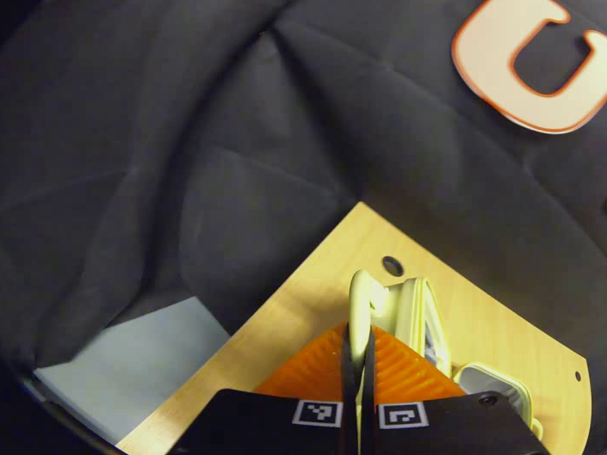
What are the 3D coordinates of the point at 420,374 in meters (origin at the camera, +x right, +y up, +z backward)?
(0.042, -0.067, -0.087)

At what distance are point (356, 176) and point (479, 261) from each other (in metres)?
0.41

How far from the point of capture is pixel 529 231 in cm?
47.3

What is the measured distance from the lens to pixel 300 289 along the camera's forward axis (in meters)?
0.44

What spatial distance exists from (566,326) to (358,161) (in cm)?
90.8

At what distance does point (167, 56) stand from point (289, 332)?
545mm

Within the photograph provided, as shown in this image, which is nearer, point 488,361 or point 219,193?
point 488,361

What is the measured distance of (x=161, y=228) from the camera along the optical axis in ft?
2.44

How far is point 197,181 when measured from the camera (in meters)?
0.71

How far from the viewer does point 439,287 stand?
1.956 ft

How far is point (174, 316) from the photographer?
95.0 centimetres

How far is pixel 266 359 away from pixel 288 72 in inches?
24.34

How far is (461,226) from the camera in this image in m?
0.57

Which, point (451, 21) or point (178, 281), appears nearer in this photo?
point (451, 21)

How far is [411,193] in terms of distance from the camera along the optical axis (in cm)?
58.6

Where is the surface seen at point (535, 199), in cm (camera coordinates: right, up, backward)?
(48.2, 5.9, -42.4)

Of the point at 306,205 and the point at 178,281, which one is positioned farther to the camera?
the point at 178,281

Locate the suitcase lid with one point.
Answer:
[419, 315]
